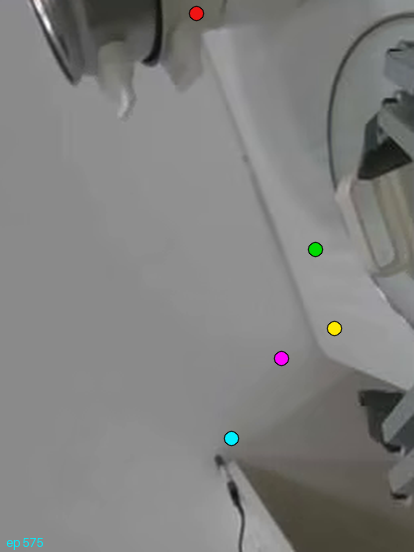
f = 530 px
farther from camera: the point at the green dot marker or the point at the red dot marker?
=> the point at the green dot marker
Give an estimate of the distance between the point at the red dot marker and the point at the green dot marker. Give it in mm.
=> 344 mm
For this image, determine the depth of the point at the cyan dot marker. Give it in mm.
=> 808 mm
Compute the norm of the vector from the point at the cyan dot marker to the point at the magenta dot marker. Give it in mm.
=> 147 mm
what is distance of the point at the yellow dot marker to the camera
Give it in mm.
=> 723 mm
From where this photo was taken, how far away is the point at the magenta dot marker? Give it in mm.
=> 820 mm
